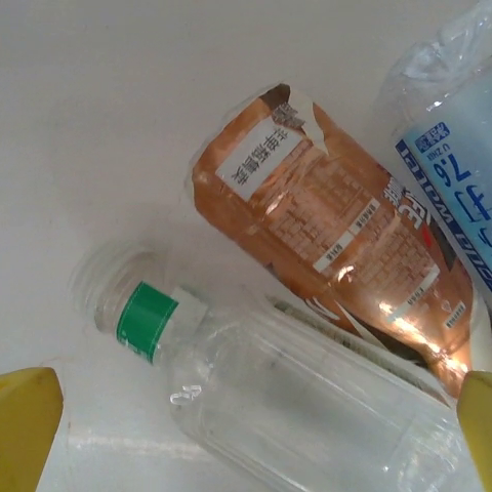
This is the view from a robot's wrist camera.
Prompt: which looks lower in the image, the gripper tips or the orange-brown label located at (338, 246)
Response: The gripper tips.

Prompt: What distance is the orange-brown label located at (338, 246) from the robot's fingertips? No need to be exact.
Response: About 0.05 m.

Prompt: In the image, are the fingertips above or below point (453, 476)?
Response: Above.

